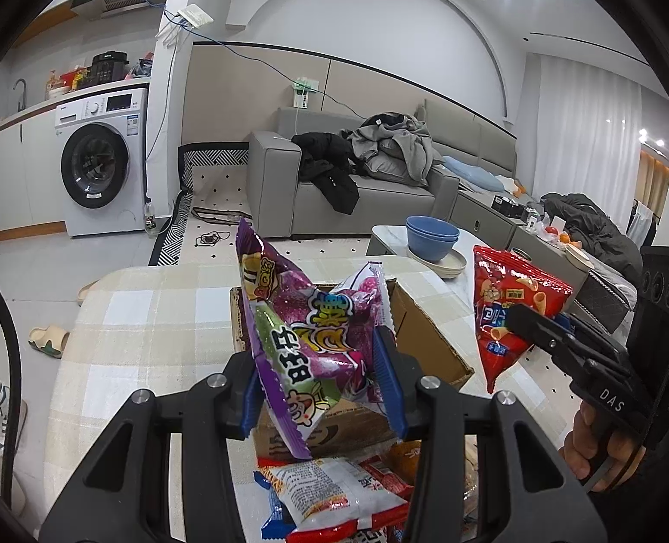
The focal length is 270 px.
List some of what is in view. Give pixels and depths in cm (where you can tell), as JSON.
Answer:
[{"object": "grey sofa", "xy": [367, 195], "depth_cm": 148.5}, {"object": "washing machine", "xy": [102, 165]}, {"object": "checked tablecloth", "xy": [151, 320], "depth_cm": 31.8}, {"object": "red bag", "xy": [513, 285], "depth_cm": 15.6}, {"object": "purple snack bag", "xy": [306, 333], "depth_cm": 10.2}, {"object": "open cardboard box", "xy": [422, 333], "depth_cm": 29.1}]

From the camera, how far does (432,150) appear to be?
1.645 meters

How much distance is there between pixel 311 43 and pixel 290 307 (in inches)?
87.77

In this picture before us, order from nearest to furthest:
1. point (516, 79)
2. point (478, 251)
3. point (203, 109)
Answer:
point (478, 251) → point (203, 109) → point (516, 79)

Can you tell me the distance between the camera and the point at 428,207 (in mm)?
1700

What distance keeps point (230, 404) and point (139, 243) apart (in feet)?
5.181

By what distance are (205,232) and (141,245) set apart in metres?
0.398

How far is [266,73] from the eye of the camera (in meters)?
1.497

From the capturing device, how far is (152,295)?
1.175 feet

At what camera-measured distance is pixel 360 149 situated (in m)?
1.649

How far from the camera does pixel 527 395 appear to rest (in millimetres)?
319

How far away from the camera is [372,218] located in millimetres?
1583

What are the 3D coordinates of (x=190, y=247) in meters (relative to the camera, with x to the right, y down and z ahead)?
(-0.769, -0.124, 1.264)

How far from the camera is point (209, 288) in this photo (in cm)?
40.6

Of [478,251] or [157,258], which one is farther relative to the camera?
[157,258]

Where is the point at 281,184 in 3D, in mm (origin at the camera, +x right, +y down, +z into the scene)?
(-267, -439, 1280)

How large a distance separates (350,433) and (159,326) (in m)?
0.295

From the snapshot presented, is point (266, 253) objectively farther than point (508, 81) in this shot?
No
